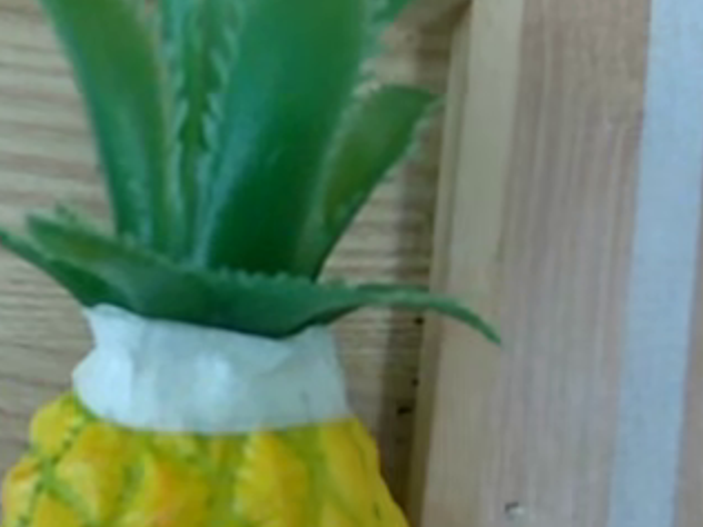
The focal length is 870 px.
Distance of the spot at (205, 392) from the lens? 3.5 inches
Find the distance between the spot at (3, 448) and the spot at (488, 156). 3.6 inches
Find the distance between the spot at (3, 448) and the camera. 5.4 inches
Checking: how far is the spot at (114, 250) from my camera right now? 3.4 inches
